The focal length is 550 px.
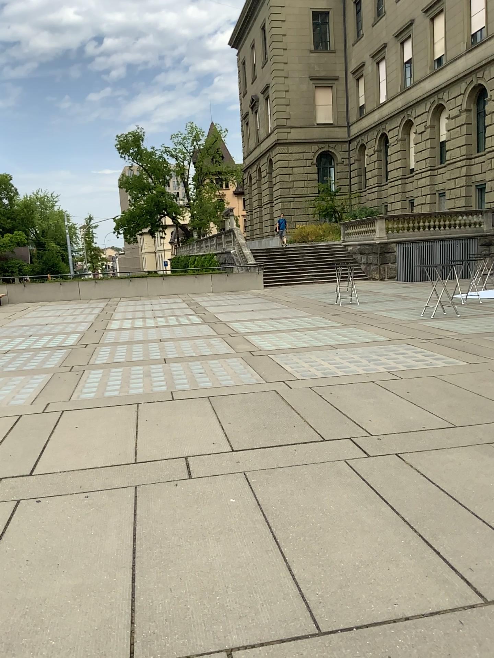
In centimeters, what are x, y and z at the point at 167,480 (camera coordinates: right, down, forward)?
(-55, 105, 373)

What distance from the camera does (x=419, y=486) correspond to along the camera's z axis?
3.49m

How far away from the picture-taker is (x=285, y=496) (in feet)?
11.2

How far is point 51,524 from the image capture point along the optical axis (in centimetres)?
318

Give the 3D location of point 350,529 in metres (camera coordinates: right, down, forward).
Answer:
(0.55, 1.10, 2.97)

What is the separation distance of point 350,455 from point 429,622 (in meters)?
1.84

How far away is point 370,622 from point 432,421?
2.70m

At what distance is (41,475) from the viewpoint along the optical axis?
3.87 m

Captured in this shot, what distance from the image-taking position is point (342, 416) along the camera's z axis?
494 centimetres

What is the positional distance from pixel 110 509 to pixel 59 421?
1.87m

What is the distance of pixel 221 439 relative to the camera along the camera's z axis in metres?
4.48

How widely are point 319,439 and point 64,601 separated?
241cm

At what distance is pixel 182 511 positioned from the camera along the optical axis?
3.27 metres

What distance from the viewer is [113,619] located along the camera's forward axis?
2316 mm

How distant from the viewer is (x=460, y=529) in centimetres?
293

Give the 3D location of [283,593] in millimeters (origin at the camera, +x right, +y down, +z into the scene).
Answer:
(156, 1187, 2436)
